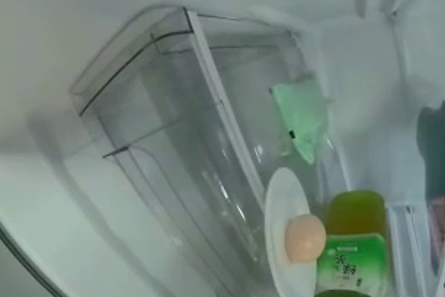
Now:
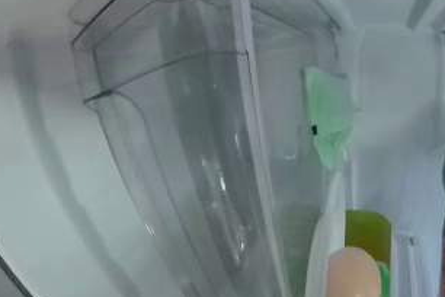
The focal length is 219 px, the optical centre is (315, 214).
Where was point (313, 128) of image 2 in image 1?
[290, 133]
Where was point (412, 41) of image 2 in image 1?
[366, 27]
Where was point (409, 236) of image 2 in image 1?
[405, 205]
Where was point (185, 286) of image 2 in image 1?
[215, 285]
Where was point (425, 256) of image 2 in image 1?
[422, 221]
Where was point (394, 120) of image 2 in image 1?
[367, 102]
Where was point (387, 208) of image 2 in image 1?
[378, 184]
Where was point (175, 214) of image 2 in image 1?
[194, 228]
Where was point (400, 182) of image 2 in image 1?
[386, 157]
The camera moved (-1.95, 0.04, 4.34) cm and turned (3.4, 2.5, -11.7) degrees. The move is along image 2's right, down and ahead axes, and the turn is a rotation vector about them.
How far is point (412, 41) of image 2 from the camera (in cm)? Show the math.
In image 1: (366, 27)
Lens distortion: too large to triangulate
Depth by eye ≈ 26.6 cm
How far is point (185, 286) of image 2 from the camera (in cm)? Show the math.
In image 1: (215, 285)
Lens distortion: too large to triangulate
Depth by eye ≈ 23.8 cm
